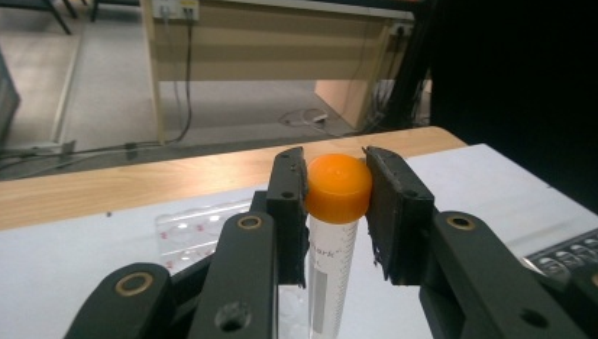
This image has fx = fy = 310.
### Which one's nearer, pixel (20, 26) or pixel (364, 128)?
That would be pixel (364, 128).

### depth of pixel (451, 47)
Measure in m.
Roughly 1.30 metres.

### Can you see whether pixel (13, 152) or pixel (103, 44) is farther from the camera?
Farther: pixel (103, 44)

### Which would the camera see as farther away: pixel (87, 119) or pixel (479, 245)?
Probably pixel (87, 119).

### Between pixel (479, 245) and pixel (20, 26), what's the distance? Measure in m.
It comes to 3.60 metres.

### What distance separates pixel (13, 152) from pixel (451, 47)? Measure in m.
approx 1.90 metres

